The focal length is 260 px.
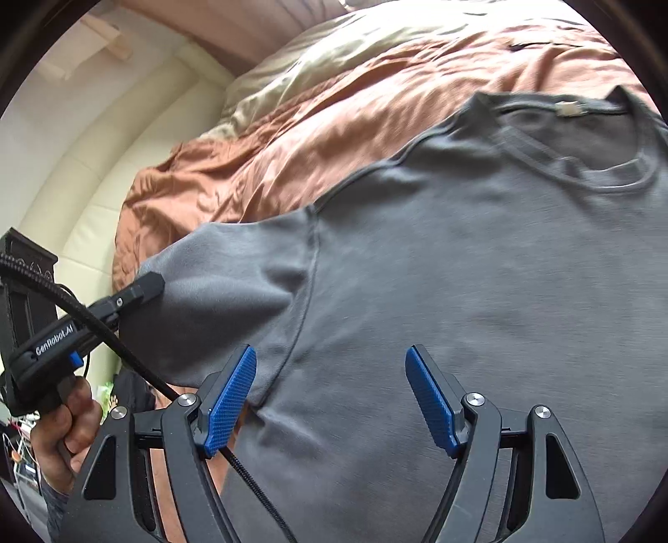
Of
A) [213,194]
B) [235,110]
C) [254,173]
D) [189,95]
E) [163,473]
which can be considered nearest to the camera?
[163,473]

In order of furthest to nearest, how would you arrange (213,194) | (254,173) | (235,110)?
(235,110)
(213,194)
(254,173)

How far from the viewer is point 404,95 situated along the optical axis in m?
0.197

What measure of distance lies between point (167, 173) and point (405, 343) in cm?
59.4

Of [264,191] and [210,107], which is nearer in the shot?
[264,191]

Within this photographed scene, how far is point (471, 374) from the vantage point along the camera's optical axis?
10.8cm

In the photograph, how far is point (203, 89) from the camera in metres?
0.888

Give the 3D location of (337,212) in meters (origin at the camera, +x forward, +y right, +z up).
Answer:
(0.211, 0.002, 0.056)

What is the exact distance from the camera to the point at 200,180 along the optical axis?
1.537ft

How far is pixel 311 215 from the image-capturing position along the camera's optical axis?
0.226 metres

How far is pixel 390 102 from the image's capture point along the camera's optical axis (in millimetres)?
204

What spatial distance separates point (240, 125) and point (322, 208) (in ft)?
1.611

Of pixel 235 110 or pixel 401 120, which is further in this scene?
pixel 235 110

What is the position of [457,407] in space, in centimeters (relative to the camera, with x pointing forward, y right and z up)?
(6.8, 3.7, -3.8)

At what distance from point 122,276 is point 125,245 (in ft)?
0.231

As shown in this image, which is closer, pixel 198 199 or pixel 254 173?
pixel 254 173

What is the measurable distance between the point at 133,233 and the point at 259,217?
386 mm

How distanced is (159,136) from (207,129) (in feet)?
0.680

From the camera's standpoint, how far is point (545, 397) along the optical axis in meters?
0.079

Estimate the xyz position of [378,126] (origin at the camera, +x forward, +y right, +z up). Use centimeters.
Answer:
(21.0, 4.0, 14.0)

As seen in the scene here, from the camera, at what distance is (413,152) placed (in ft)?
0.557

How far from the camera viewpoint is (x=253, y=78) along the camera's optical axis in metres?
0.635

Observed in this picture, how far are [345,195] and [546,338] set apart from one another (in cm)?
17.2
